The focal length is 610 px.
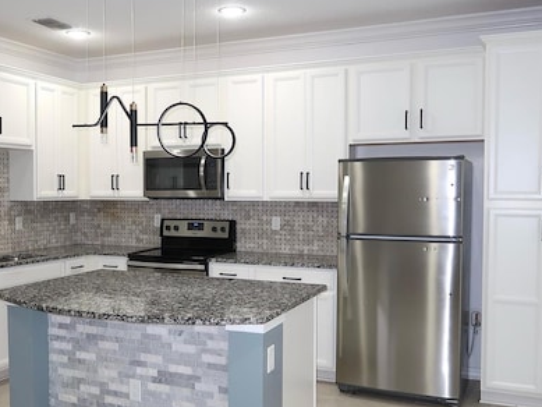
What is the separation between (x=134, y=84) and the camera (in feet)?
17.4

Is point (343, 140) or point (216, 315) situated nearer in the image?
point (216, 315)

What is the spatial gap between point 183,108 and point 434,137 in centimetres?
204

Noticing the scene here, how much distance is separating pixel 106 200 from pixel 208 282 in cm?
255

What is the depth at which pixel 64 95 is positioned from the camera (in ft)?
17.3

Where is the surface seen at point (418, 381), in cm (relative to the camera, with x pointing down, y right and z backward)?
(118, 97, -411)

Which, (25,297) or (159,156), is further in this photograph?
(159,156)

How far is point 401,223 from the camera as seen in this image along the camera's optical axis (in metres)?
4.14

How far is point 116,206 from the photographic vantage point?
5892 mm

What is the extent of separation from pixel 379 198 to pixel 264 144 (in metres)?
1.16

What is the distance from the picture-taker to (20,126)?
4774mm

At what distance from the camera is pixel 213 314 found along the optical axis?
2.57 m

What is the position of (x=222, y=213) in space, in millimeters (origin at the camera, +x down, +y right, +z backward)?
(94, -440, -5439)

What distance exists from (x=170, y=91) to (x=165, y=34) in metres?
0.50

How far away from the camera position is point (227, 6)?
4.21 meters

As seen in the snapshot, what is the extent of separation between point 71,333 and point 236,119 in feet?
7.91

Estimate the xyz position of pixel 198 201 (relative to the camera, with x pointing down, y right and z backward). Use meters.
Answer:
(-0.02, -0.66, -5.53)

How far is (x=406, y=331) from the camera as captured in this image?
4137 millimetres

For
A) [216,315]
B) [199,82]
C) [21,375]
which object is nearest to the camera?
[216,315]

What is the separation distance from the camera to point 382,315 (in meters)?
4.20

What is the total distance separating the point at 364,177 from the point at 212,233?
5.51 ft

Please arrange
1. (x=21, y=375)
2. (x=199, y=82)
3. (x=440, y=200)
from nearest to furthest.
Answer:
(x=21, y=375) → (x=440, y=200) → (x=199, y=82)

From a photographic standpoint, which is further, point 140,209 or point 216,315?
point 140,209
